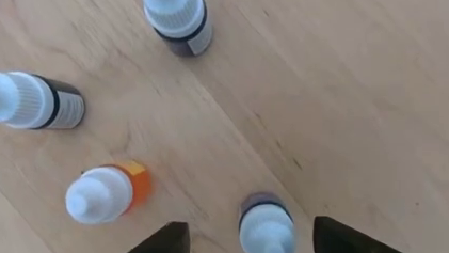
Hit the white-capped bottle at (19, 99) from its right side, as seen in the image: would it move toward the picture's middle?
no
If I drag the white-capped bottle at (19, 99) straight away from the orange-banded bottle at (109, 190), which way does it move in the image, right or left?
left
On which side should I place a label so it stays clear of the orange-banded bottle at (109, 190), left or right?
right
